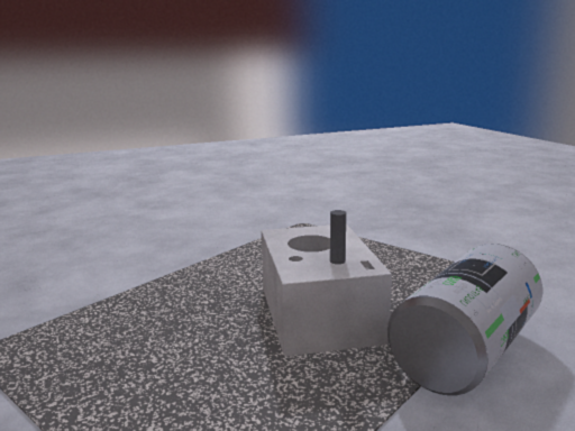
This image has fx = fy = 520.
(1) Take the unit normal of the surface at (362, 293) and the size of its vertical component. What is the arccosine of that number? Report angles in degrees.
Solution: Around 90 deg.
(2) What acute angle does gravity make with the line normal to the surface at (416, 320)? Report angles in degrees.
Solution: Around 90 deg.
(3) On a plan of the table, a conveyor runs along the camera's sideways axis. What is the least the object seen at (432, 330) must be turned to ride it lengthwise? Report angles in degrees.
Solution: Around 50 deg.
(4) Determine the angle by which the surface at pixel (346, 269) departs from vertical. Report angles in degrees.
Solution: Around 90 deg.
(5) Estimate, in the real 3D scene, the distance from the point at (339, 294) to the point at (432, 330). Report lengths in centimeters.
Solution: Around 7 cm.
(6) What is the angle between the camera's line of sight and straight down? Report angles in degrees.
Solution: Around 72 deg.
